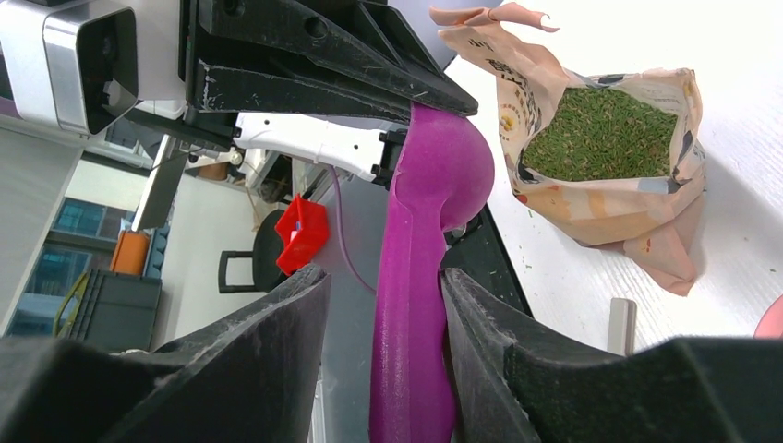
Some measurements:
Input: Which way does the tan paper bag at (x=629, y=216) travel if it's shoved inward, toward the photo's middle, right or left?
Output: left
Input: Is there more horizontal room between the tan paper bag at (x=629, y=216) and the right edge of the photo than between it and the left edge?
Output: no
